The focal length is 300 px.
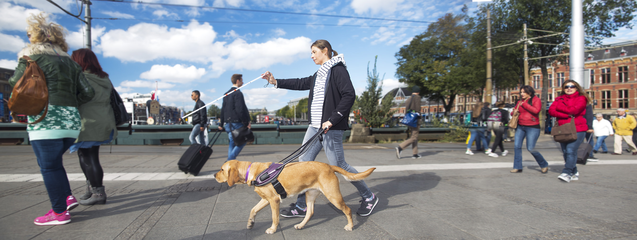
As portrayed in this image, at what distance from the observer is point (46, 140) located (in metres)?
2.57

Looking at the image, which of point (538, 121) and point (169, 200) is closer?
point (169, 200)

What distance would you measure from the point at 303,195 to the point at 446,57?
37.0 metres

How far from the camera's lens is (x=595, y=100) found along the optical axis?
46000 millimetres

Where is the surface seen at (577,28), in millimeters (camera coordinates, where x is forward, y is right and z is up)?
(7367, 6440, 2277)

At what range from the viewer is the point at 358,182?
2869mm

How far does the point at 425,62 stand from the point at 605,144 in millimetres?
27848

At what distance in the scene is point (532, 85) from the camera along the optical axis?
168 feet

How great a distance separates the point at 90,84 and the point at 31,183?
251 centimetres

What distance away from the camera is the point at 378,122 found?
13.0 m

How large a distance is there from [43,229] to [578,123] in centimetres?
680

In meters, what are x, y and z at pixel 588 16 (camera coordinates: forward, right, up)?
(23.47, 21.40, 8.22)

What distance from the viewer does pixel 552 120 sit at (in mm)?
25250

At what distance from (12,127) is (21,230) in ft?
38.1

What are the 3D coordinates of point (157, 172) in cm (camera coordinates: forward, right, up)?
(533, -290, -94)

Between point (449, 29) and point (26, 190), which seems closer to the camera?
point (26, 190)

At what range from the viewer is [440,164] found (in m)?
6.50

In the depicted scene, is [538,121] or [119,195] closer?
[119,195]

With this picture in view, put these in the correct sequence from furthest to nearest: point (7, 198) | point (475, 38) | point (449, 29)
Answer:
point (449, 29), point (475, 38), point (7, 198)

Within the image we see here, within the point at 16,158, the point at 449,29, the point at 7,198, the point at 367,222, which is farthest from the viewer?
the point at 449,29

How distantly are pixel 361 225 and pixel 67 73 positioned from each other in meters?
3.06

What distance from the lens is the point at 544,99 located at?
2459 centimetres

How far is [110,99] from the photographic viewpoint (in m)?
3.52
